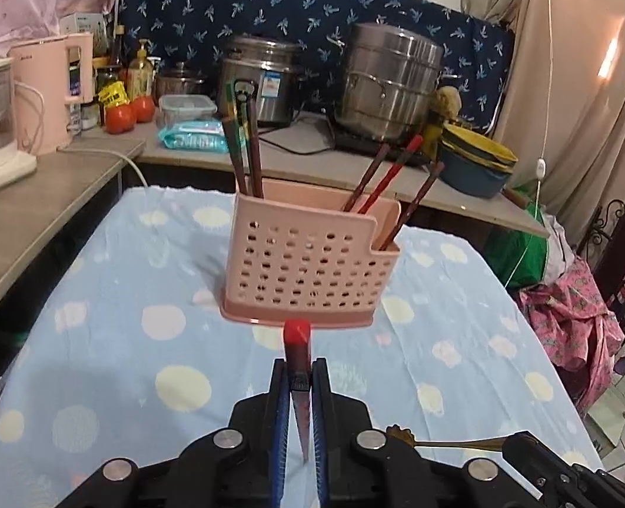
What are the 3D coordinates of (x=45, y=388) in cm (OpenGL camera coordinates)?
(-24.9, -12.2, -25.2)

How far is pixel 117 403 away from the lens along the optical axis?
0.879 ft

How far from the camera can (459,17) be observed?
1.03 meters

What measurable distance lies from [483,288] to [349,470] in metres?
0.58

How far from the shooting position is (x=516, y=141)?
115.1cm

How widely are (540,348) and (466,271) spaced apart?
196 millimetres

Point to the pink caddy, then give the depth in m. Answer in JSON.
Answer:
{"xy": [311, 269], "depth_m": 0.371}

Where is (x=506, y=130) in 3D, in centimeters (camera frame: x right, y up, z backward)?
(71.5, 46.0, -114.4)

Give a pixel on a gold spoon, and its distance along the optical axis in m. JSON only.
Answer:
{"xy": [452, 443], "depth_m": 0.310}

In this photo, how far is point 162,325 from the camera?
355mm

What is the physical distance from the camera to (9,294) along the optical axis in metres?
0.33

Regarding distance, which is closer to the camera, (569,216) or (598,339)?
(598,339)

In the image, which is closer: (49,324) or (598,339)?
(49,324)

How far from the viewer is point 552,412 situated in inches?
14.30

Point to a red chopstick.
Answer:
(296, 364)

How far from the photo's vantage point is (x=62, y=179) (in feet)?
1.63

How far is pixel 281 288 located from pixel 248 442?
0.31 metres

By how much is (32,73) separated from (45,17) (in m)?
0.41

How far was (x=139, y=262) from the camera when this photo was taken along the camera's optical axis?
428 millimetres

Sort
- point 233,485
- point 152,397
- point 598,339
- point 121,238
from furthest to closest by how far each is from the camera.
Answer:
point 598,339, point 121,238, point 152,397, point 233,485
